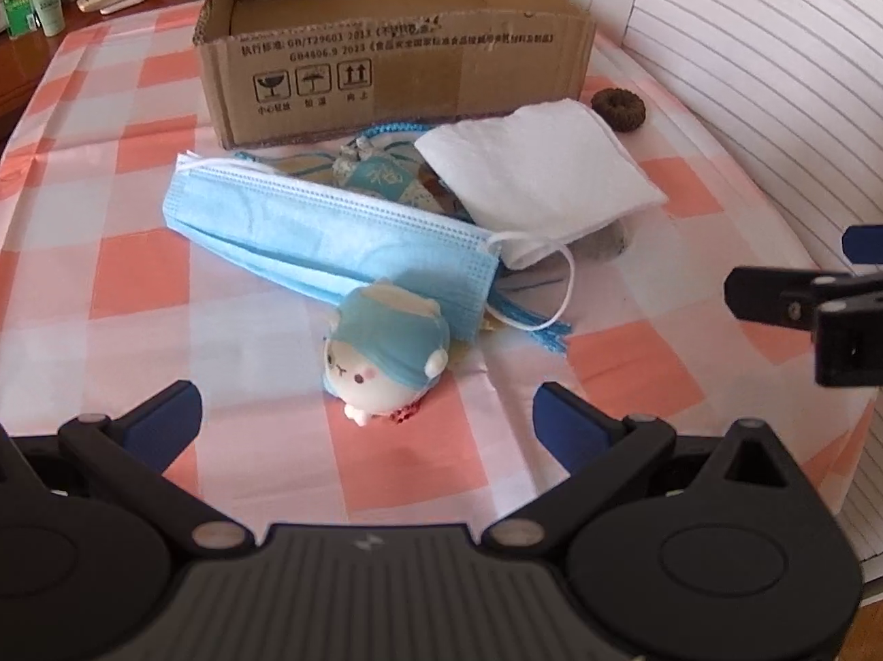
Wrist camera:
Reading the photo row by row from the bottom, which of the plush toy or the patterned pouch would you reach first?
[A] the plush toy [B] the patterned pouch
A
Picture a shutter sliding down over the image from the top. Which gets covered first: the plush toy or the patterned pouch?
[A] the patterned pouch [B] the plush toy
A
